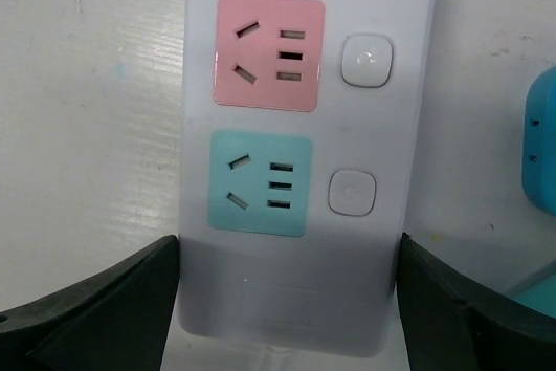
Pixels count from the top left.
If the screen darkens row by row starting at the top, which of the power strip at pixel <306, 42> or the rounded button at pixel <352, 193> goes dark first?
the power strip
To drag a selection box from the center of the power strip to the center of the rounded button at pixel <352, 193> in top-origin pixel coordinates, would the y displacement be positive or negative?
positive
